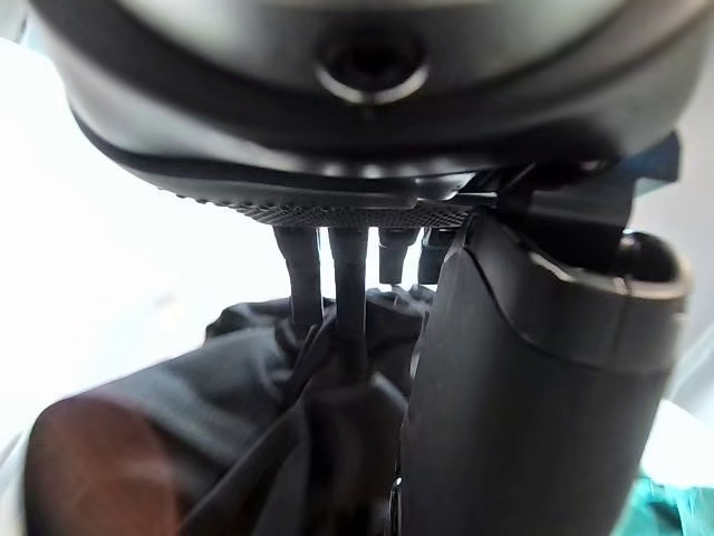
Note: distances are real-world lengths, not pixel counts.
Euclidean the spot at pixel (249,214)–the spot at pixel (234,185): 22 millimetres.
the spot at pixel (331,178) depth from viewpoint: 60 millimetres.
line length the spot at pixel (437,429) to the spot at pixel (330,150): 57 millimetres.
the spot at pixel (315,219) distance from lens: 82 millimetres.
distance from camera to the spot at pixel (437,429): 69 millimetres.
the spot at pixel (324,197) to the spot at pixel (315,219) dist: 18 millimetres.
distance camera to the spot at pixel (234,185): 62 millimetres.
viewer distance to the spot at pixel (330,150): 52 millimetres.
